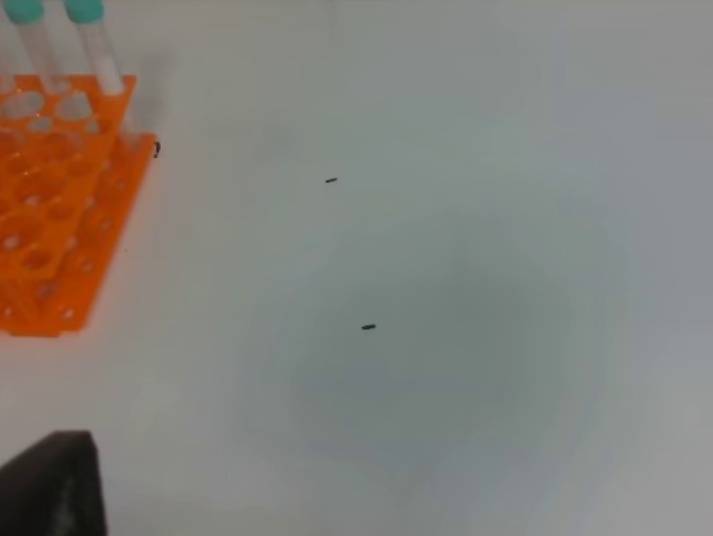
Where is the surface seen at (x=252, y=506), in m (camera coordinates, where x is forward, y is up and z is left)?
(0.405, -0.113, 0.049)

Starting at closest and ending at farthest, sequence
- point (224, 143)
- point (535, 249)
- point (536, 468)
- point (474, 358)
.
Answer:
point (536, 468)
point (474, 358)
point (535, 249)
point (224, 143)

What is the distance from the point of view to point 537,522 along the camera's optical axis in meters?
0.390

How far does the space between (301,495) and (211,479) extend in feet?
0.149

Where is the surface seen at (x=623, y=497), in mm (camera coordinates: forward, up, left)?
(395, -109, -126)

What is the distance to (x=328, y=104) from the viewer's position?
1.985 ft

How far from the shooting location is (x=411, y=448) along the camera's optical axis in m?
0.419

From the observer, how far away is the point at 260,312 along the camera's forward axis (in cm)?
48.2

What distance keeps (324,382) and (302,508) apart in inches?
2.80

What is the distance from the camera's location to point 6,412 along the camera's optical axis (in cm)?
44.9

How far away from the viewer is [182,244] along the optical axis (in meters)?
0.522

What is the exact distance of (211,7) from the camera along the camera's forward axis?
70.4 centimetres

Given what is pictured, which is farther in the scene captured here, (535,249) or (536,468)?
(535,249)

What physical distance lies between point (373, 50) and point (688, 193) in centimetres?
26.0

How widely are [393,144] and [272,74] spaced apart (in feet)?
0.405

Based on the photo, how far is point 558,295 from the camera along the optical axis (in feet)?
1.565

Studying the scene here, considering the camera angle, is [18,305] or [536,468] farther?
[18,305]

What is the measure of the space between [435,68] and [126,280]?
0.910ft

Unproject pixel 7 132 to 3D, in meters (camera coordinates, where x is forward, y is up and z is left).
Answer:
(0.509, 0.080, 0.204)

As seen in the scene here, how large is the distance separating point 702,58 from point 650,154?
12.0 centimetres

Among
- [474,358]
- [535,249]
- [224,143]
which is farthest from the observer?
[224,143]

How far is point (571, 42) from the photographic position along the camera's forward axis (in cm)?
64.0

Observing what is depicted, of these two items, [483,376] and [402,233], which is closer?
[483,376]
